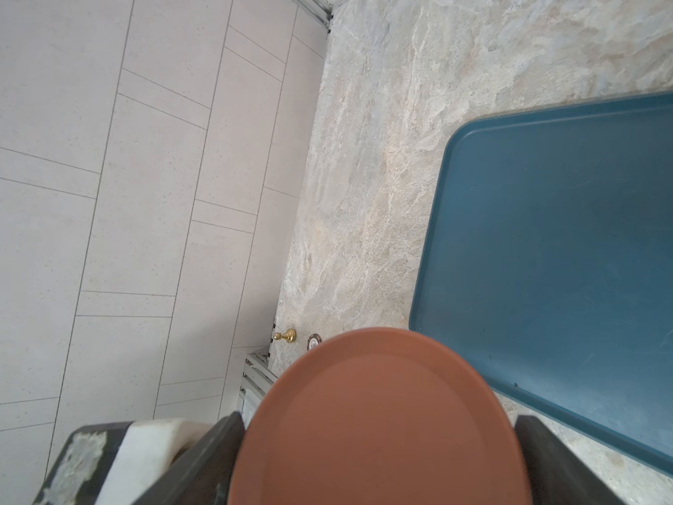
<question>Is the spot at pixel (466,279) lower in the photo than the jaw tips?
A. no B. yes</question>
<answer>A. no</answer>
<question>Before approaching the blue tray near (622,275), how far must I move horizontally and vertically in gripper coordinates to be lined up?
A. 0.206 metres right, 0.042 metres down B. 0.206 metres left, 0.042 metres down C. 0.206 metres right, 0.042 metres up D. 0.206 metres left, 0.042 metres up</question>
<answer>A. 0.206 metres right, 0.042 metres down</answer>
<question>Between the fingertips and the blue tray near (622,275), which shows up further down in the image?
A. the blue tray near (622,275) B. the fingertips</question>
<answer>B. the fingertips</answer>
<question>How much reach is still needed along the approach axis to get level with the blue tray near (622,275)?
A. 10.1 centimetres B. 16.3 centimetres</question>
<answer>B. 16.3 centimetres</answer>
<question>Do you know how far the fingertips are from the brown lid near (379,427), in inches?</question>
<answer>0.6 inches</answer>
